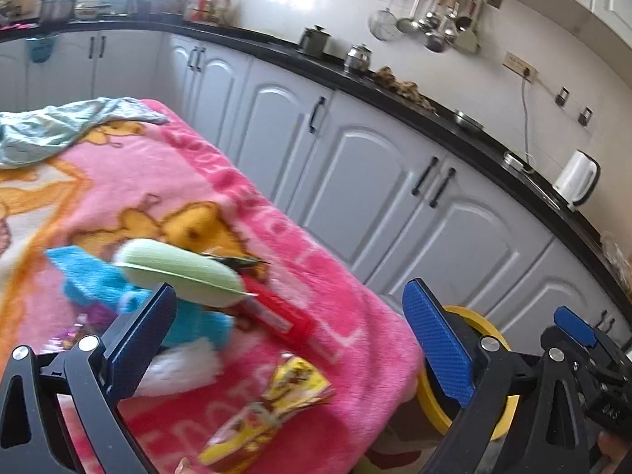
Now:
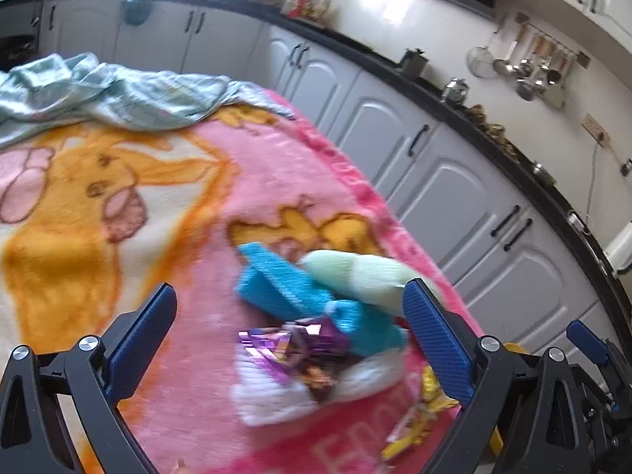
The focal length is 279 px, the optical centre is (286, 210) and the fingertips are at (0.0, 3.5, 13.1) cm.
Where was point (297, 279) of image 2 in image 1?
[96, 274]
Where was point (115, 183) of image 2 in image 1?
out of view
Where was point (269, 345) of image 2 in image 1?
[67, 335]
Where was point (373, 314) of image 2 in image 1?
[176, 302]
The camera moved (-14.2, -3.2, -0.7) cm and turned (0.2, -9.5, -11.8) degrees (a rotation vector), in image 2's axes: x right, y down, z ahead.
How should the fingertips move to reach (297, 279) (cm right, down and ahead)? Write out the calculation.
Same point in image 1: (96, 274)
Lens distortion: too large to triangulate
Depth ~ 22.5 cm
Right of the camera = (x - centre x) * depth / focal length = (297 - 286) * 22.5 / 279 = 0.9 cm
Down from the camera = (y - centre y) * depth / focal length = (279 - 210) * 22.5 / 279 = 5.6 cm
From the fingertips = (right, down, depth) - fingertips = (0.9, 5.6, 22.5) - (0.0, 3.5, 13.1) = (0.9, 2.1, 9.4) cm
Would closing now pinch that exact spot? no
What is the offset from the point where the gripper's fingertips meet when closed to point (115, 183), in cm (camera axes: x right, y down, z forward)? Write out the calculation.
Same point in image 1: out of view, so can't triangulate
Depth ~ 26.7 cm
Right of the camera ~ -18.9 cm
Down from the camera ~ -3.0 cm
From the fingertips = (right, down, depth) - fingertips = (-18.9, -3.0, 26.7) - (0.0, 3.5, 13.1) = (-18.9, -6.5, 13.6) cm
Would closing now pinch that exact spot? no
